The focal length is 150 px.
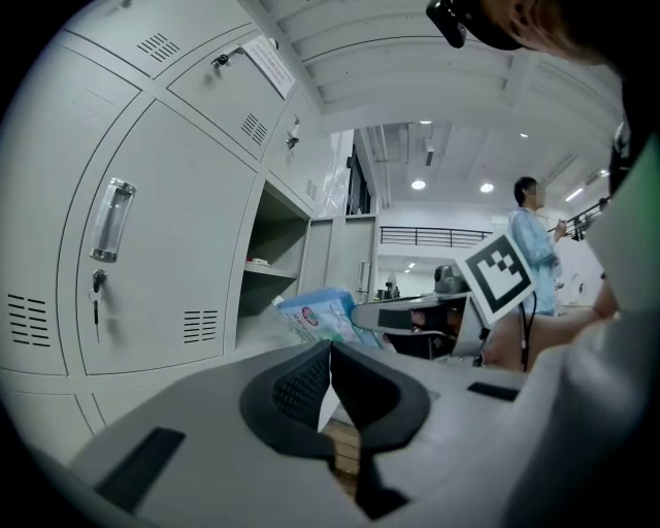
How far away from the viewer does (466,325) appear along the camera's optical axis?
100 mm

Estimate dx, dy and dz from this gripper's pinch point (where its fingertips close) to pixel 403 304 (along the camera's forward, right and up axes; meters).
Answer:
(0.038, 0.068, 0.012)

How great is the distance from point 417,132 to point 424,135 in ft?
0.782

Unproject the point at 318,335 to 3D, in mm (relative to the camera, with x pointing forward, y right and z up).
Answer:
(221, -17, -108)

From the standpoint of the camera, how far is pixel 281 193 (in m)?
0.413

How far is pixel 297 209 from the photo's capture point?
19.94 inches

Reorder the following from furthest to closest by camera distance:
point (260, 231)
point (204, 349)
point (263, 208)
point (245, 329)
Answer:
1. point (260, 231)
2. point (263, 208)
3. point (245, 329)
4. point (204, 349)

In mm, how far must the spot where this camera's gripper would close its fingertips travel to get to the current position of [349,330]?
92

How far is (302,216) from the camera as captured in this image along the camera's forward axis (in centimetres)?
54.5

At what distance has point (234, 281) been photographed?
0.299 m

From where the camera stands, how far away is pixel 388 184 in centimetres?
555.1

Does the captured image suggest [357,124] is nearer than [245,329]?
No

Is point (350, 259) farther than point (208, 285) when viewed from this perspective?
Yes

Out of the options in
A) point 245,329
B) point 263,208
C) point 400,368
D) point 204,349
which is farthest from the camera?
point 263,208

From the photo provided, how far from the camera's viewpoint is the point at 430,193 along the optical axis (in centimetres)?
552.0

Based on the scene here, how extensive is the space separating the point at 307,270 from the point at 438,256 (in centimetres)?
684.8

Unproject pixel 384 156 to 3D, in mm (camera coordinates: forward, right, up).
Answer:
(4300, 1760, 3501)

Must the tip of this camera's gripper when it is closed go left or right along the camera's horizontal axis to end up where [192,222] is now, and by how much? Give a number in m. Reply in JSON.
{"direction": "left", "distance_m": 0.241}

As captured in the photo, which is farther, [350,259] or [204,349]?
[350,259]

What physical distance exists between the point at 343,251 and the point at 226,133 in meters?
0.440

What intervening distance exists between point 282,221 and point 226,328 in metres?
0.508

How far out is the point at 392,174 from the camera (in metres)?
5.271

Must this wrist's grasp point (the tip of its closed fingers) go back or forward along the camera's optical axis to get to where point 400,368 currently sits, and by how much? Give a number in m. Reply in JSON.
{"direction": "back", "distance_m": 0.047}

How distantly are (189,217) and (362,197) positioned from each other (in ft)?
18.270

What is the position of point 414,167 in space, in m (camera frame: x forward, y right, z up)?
(4.623, 2.998, 3.443)

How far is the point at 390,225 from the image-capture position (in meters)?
6.576

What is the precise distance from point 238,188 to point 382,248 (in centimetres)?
688.8
